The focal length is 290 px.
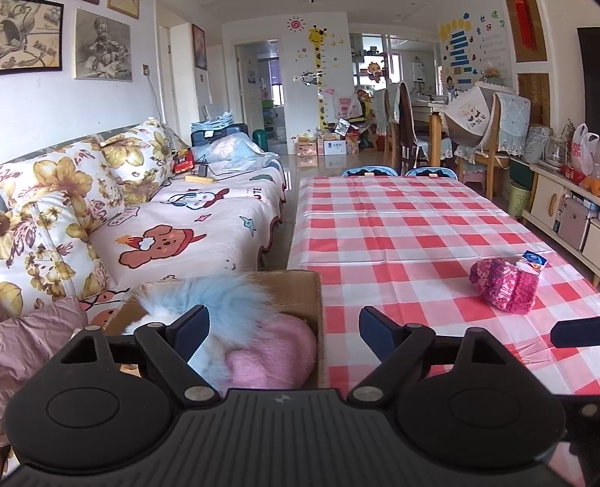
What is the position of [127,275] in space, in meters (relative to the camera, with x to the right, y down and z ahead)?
(-0.462, 0.088, 0.671)

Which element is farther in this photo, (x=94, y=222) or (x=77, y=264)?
(x=94, y=222)

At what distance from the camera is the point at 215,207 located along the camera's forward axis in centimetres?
106.3

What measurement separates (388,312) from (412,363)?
318 mm

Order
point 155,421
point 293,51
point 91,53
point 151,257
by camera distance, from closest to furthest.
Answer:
point 155,421 → point 151,257 → point 91,53 → point 293,51

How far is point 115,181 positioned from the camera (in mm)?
992

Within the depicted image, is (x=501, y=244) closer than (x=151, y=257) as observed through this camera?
Yes

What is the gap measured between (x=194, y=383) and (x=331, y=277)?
1.315 feet

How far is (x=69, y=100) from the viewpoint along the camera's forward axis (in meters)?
0.92

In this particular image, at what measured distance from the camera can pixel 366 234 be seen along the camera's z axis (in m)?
0.58

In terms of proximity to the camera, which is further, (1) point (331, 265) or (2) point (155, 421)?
(1) point (331, 265)

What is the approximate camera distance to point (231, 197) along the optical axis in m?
1.17

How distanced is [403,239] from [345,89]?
12.999ft

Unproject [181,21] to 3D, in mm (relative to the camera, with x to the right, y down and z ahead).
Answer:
(-1178, -2270, 2099)

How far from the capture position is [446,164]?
2159mm

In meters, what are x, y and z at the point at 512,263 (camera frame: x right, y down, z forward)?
(0.403, 0.038, 0.434)

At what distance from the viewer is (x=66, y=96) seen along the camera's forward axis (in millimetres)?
894

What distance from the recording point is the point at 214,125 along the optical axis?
181.6cm

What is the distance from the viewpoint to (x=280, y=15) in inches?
127.78

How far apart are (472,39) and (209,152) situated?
2.71 metres

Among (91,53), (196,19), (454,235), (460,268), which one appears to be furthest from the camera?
(196,19)

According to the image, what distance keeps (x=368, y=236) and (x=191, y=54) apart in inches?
114.43

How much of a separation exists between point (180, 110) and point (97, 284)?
2614 millimetres
